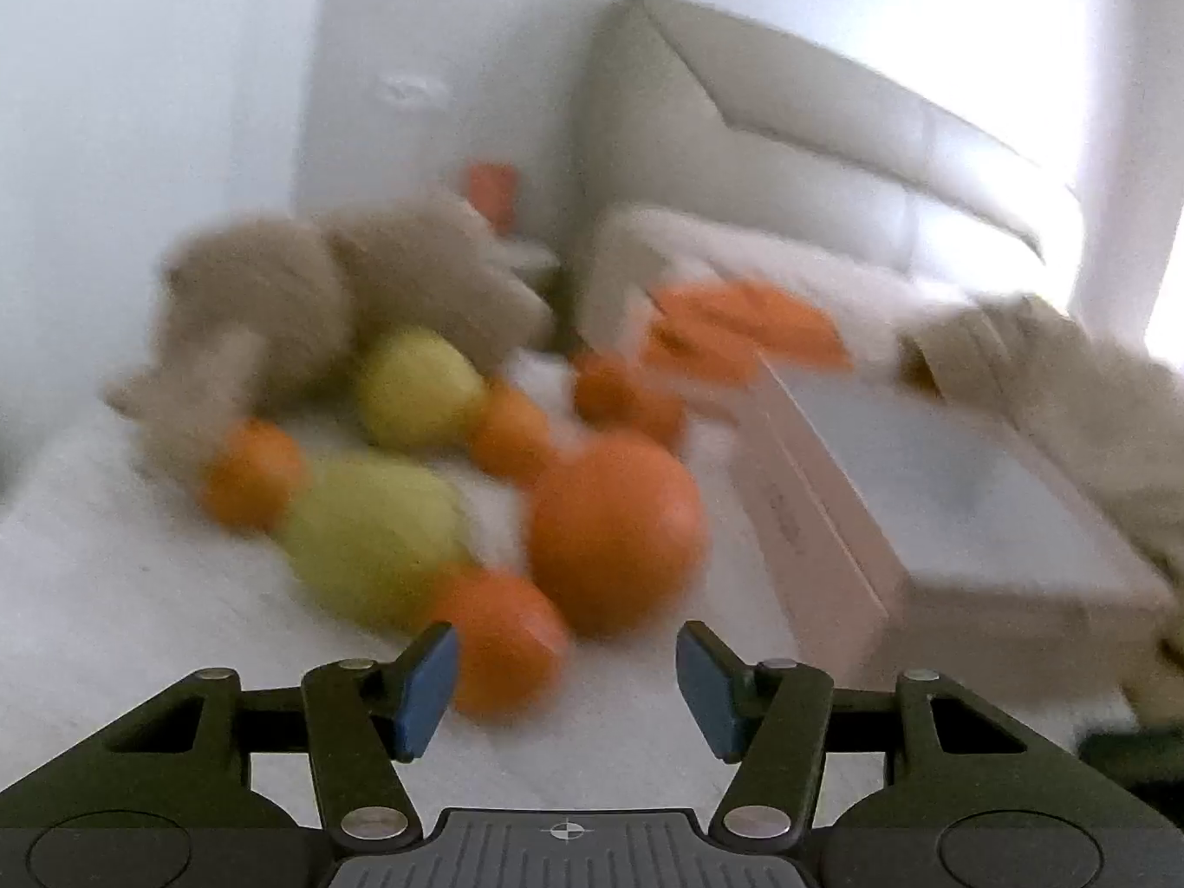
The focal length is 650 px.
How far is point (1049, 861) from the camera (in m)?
0.043
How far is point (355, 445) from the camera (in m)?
0.318
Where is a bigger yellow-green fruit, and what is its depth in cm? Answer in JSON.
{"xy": [372, 533], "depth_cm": 19.6}
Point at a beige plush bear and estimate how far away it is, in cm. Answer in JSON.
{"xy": [270, 306], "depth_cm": 27.4}
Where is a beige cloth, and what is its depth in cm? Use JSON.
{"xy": [1031, 361], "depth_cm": 38.3}
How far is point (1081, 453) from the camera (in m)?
0.331
